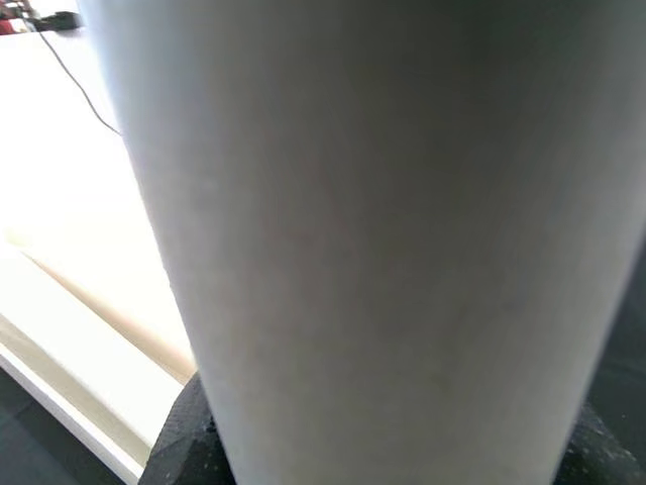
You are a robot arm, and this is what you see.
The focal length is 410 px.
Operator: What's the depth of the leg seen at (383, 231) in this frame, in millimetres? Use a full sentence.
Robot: The scene depth at the leg seen at (383, 231) is 42 mm.
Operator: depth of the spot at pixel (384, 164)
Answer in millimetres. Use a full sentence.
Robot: From the viewpoint of this photo, the spot at pixel (384, 164) is 40 mm away.
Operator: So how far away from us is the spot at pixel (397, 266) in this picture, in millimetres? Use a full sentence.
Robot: Seen from the camera, the spot at pixel (397, 266) lies at a depth of 44 mm.
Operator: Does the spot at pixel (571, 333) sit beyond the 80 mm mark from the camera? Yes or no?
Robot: No
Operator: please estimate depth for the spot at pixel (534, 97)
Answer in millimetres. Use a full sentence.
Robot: The spot at pixel (534, 97) is at a depth of 38 mm.
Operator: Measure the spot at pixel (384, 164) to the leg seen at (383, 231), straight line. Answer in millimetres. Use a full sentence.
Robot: The distance from the spot at pixel (384, 164) to the leg seen at (383, 231) is 7 mm.
